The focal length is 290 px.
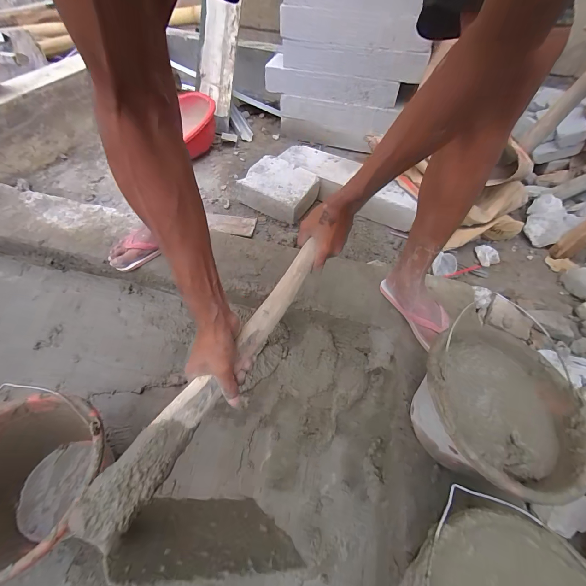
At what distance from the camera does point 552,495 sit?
353 mm

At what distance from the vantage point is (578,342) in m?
0.735

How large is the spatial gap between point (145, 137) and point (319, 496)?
2.073 ft

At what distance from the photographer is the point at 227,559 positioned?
33.8cm

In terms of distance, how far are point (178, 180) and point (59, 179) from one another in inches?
44.14

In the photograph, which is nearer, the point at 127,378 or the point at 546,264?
the point at 127,378

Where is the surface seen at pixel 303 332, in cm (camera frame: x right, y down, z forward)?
(2.7, 10.3, 75.0)

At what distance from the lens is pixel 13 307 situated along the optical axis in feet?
2.463

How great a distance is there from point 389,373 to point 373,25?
128.5 centimetres

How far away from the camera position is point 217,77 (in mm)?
1323

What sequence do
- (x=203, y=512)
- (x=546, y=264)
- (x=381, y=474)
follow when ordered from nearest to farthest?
(x=203, y=512), (x=381, y=474), (x=546, y=264)

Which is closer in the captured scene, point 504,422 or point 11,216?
point 504,422

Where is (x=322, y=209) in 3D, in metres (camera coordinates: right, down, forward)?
(0.050, -0.140, 0.485)

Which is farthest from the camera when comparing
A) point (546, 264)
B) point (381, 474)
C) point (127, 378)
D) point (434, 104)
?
point (546, 264)

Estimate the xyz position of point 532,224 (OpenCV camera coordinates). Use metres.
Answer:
(0.840, -0.240, 1.009)

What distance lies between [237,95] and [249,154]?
17.29 inches

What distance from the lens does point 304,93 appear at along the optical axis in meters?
1.252

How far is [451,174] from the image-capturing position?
1.545 ft

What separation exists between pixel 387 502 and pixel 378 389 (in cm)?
21.6

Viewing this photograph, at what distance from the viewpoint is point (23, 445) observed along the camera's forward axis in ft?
1.662

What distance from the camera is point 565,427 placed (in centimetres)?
42.2

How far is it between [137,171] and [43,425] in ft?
1.674
